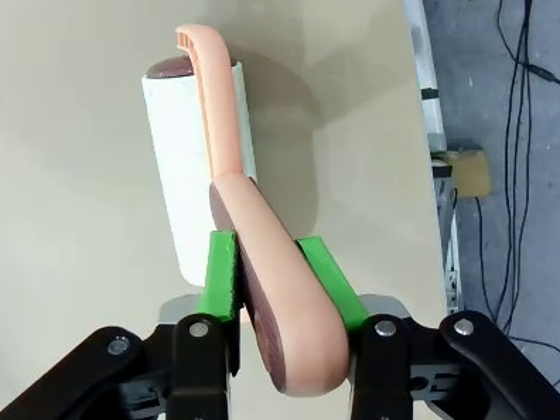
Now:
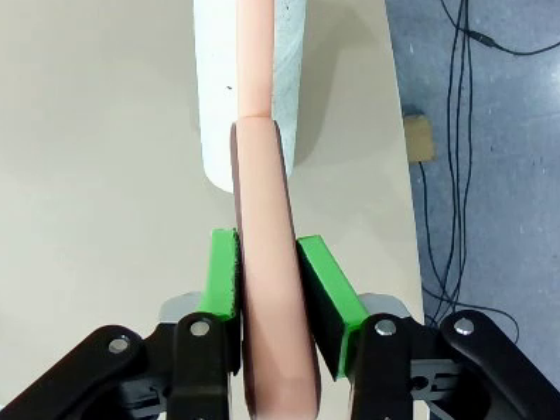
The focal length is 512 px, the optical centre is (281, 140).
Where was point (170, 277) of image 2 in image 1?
hidden
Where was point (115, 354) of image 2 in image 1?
on the gripper
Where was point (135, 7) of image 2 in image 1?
hidden
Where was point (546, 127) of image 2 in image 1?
out of view
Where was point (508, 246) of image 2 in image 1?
out of view
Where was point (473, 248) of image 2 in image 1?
[525, 283]
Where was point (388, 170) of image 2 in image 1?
[425, 294]
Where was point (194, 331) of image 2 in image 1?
on the gripper
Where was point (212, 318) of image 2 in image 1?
on the gripper
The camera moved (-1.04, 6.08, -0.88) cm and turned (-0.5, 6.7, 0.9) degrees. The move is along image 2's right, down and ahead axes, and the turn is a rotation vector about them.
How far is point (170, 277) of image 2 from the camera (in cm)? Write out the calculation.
Match in image 1: hidden, so can't triangulate
Depth by eye ≈ 32.7 cm
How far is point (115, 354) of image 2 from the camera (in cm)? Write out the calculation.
Match in image 1: it moves with the camera, so can't triangulate
Depth by eye ≈ 9.5 cm
